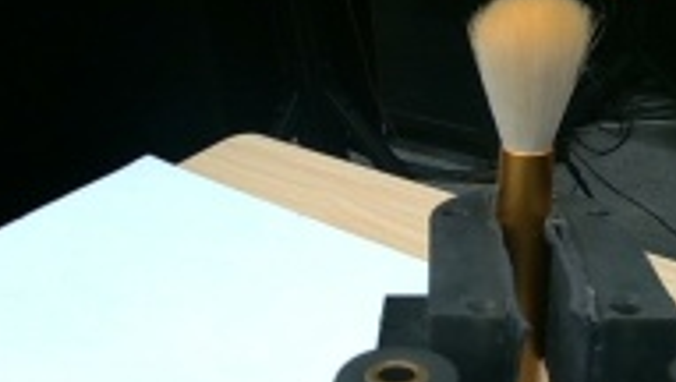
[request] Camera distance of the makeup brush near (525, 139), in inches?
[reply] About 4in.
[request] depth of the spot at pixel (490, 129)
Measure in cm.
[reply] About 176cm.
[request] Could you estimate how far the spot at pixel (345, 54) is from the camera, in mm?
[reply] About 1711mm.
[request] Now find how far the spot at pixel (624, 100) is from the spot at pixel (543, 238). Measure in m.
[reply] About 2.11m.
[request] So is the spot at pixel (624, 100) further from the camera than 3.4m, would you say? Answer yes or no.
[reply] No.
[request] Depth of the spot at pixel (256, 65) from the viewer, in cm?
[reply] About 178cm.
